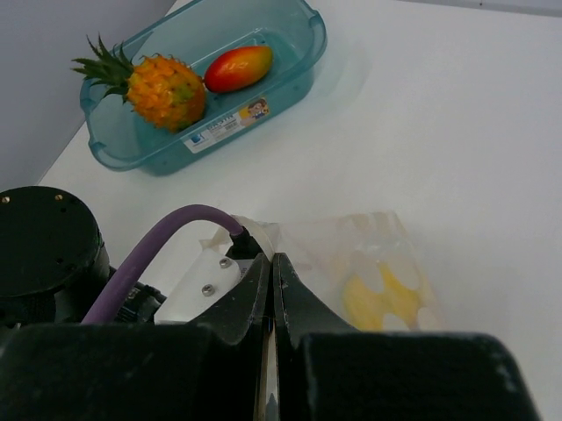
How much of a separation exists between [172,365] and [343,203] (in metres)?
0.41

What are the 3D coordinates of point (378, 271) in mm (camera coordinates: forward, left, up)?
(370, -105, -62)

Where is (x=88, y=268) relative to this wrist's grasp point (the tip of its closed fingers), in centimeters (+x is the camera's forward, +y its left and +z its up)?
(1.5, 8.9, -0.6)

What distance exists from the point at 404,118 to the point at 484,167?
0.12m

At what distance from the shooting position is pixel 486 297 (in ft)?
1.14

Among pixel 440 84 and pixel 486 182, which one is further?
pixel 440 84

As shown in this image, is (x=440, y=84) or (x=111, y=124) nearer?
(x=440, y=84)

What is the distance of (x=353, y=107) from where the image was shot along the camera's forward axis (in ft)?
1.59

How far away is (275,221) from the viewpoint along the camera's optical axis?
1.467ft

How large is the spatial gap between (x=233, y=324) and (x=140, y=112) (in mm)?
499

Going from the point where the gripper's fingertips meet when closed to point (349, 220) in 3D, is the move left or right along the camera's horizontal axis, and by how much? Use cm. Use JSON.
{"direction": "right", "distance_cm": 8.6}

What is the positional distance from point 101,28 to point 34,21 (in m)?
0.12

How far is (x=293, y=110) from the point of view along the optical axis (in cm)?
51.3

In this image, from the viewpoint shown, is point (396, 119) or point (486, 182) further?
point (396, 119)

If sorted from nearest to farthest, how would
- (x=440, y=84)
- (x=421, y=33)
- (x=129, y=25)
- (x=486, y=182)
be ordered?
(x=486, y=182)
(x=440, y=84)
(x=421, y=33)
(x=129, y=25)

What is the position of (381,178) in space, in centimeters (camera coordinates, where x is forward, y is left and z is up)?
(43.1, -12.6, 4.4)

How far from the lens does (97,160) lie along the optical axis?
18.50 inches

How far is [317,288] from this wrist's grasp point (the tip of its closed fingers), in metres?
0.23

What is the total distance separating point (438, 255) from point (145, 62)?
18.31 inches

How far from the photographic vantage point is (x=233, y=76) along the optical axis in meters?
0.52

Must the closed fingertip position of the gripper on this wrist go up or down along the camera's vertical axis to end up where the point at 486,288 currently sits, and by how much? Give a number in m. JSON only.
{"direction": "down", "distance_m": 0.058}

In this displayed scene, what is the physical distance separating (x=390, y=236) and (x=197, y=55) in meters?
0.46

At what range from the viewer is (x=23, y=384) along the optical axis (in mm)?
30

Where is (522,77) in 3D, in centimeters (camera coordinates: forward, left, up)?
(43.4, -30.9, 17.4)

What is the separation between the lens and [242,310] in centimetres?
8.5

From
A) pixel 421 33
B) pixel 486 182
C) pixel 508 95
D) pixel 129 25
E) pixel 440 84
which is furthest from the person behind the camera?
pixel 129 25

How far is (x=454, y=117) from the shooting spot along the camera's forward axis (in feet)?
1.44
